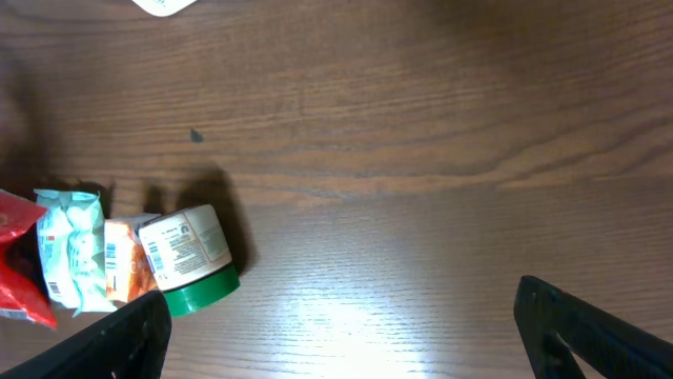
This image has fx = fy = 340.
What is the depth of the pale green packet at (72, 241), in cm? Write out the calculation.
Physical size ≈ 12.4 cm
Edges: (66, 192), (81, 311)
Size in pixels = √((81 - 66)² + (311 - 192)²) = 120 px
Depth = focal length × physical size / size in pixels = 340 × 12.4 / 120 = 35.1 cm
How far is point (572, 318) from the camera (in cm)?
7.2
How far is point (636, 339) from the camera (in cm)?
6.1
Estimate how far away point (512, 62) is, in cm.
29.1
